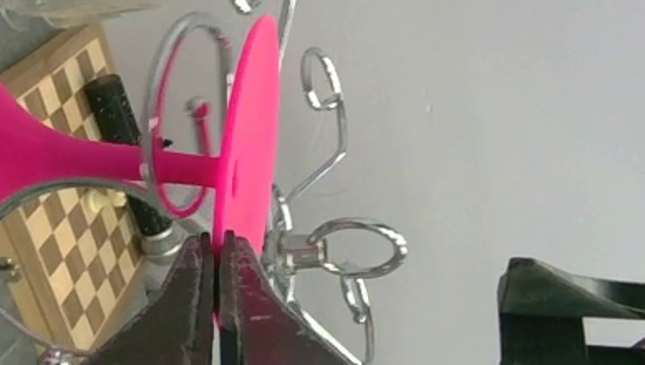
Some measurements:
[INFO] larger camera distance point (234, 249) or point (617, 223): point (617, 223)
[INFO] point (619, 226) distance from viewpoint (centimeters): 84.7
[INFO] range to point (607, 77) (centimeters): 80.0
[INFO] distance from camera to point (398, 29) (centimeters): 81.3
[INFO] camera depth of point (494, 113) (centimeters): 82.7
